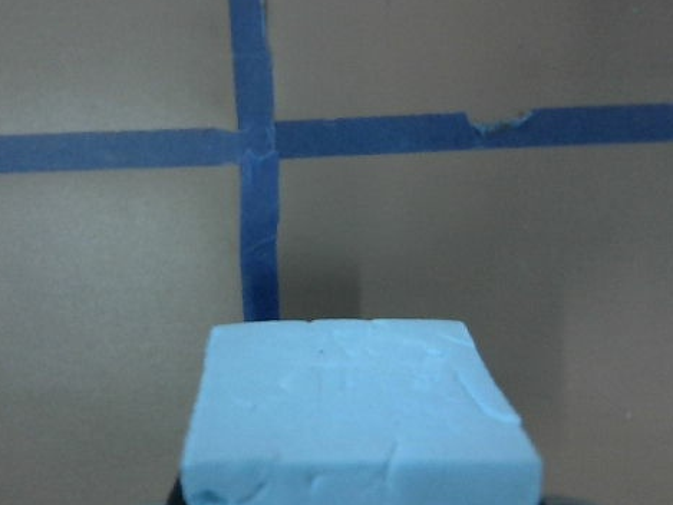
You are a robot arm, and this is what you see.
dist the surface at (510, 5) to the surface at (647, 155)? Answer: Close to 5.3 cm.
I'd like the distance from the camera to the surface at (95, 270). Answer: Approximately 17.8 cm.
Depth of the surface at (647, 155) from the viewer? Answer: It's about 17.7 cm away.
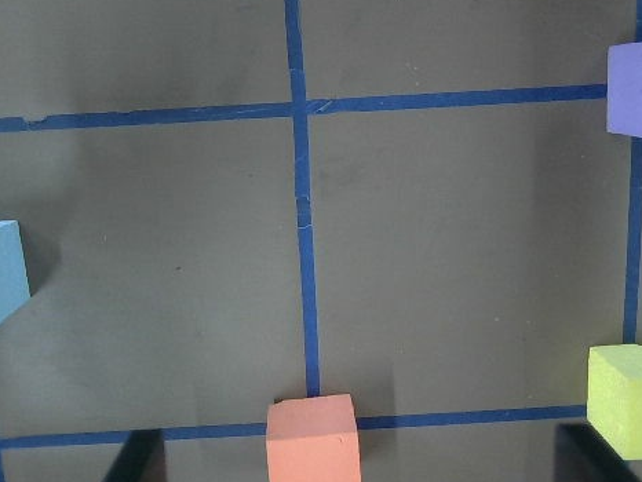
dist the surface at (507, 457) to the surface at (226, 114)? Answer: Close to 33.4 cm.
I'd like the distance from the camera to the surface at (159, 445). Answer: Approximately 14.4 cm.
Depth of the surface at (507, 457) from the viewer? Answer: It's about 50.2 cm away.
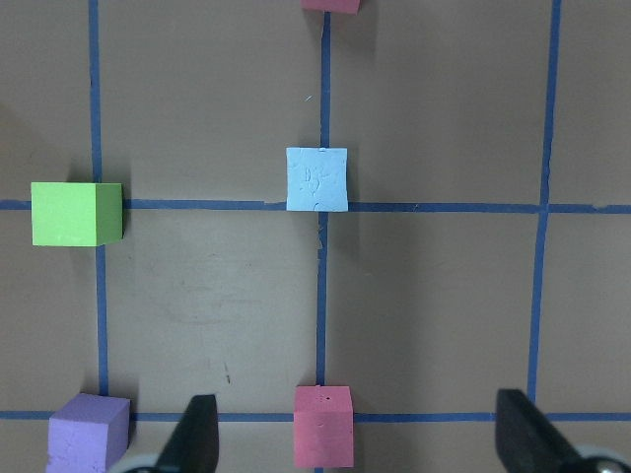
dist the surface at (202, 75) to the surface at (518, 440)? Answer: Close to 45.4 cm.
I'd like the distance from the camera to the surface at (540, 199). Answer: Approximately 49.8 cm.
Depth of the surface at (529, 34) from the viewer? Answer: It's about 48.1 cm away.
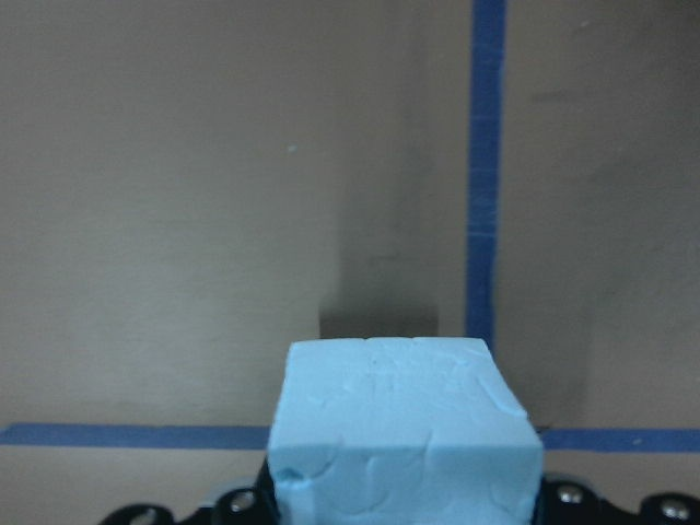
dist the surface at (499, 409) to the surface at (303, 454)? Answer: Close to 4.5 cm.
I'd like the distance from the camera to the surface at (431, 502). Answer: Approximately 10.7 cm.
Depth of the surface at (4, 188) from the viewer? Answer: It's about 16.9 cm away.
